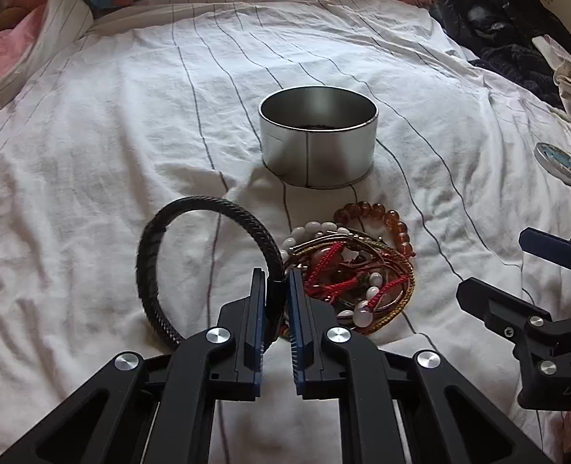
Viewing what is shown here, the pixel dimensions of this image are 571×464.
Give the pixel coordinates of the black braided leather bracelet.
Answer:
(196, 260)

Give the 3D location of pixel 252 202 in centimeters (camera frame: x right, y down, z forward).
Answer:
(-2.3, -2.0, 20.3)

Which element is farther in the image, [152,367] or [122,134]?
[122,134]

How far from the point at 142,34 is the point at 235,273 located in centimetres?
64.8

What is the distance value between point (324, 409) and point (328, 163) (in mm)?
160

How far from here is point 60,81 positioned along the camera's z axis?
1.142ft

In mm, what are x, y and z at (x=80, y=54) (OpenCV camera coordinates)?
(-437, -368, 431)

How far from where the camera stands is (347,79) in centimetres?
35.7

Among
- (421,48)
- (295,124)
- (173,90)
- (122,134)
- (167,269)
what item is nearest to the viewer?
(167,269)

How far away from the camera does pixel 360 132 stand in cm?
19.9

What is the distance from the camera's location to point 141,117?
247mm

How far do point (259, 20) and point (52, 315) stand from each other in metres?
0.733

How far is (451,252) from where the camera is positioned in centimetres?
19.5

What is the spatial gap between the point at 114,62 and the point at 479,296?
1.916ft

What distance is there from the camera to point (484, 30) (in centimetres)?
53.7

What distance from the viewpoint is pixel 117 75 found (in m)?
0.346

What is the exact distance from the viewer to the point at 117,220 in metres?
0.173

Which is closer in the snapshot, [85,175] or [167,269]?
[167,269]
